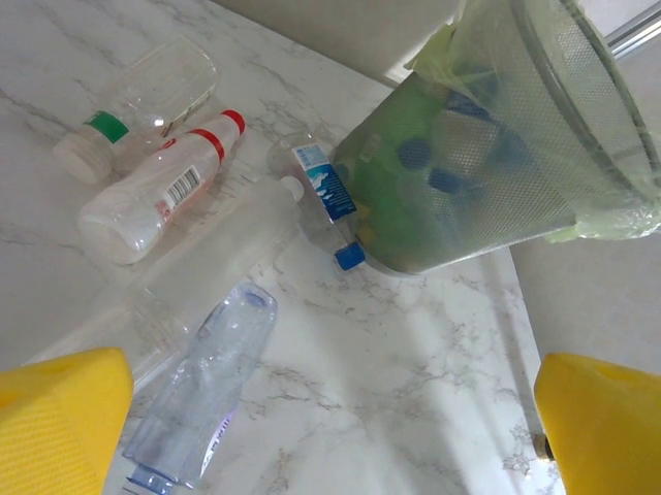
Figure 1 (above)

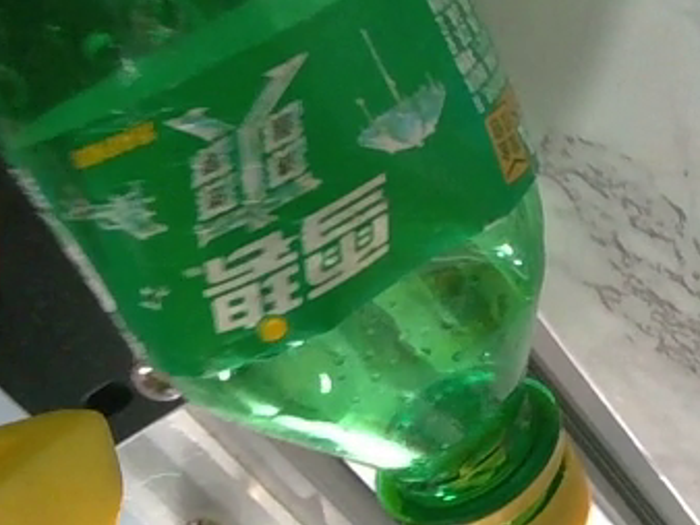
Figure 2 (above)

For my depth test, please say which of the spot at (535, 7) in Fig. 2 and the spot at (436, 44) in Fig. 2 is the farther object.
The spot at (535, 7) in Fig. 2
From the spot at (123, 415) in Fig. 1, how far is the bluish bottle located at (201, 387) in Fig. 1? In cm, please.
~26.5 cm
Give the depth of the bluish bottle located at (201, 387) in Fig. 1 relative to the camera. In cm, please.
~34.0 cm
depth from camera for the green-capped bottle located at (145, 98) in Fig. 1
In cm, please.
~34.7 cm
